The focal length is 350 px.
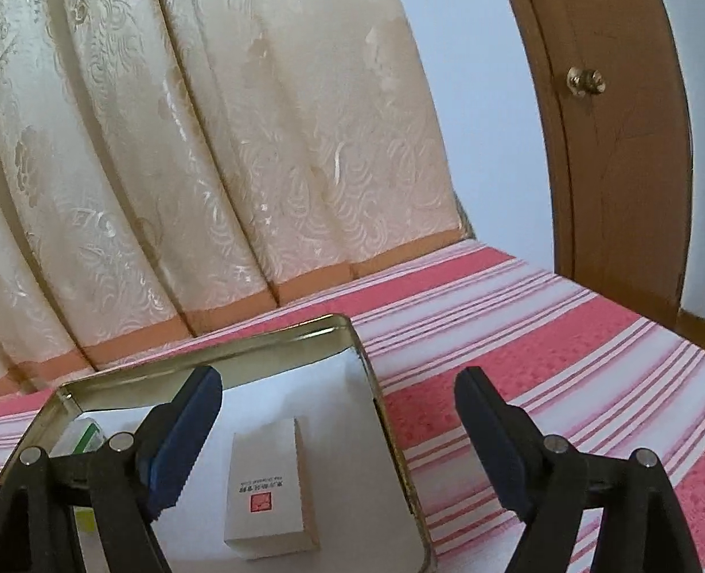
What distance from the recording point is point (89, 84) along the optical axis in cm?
27.7

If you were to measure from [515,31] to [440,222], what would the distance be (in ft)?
1.265

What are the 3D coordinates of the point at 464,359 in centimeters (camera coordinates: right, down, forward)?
(8.6, 5.6, 25.8)

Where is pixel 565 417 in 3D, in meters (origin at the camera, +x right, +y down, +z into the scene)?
(0.132, 0.081, 0.177)

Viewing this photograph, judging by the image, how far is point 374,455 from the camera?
19.1 centimetres

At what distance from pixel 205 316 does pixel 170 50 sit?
303mm

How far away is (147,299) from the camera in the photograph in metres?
0.356

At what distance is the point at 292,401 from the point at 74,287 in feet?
0.995

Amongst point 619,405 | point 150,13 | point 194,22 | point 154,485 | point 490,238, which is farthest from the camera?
point 490,238

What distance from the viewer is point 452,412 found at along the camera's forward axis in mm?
213

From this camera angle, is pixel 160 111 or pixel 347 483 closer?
pixel 347 483

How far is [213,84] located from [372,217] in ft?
0.762

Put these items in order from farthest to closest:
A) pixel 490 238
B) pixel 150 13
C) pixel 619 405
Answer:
pixel 490 238 > pixel 150 13 > pixel 619 405

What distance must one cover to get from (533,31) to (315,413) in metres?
0.672

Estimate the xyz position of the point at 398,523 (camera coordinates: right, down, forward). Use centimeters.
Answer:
(2.4, 11.8, 14.5)

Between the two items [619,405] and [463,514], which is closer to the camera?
[463,514]

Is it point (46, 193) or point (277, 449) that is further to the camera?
point (46, 193)

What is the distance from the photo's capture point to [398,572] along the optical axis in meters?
0.120

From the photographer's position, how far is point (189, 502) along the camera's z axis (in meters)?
0.174

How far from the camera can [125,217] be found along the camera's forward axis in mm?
317

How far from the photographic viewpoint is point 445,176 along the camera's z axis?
1.349 feet

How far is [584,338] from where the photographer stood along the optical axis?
0.233 m

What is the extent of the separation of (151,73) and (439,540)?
0.430 meters
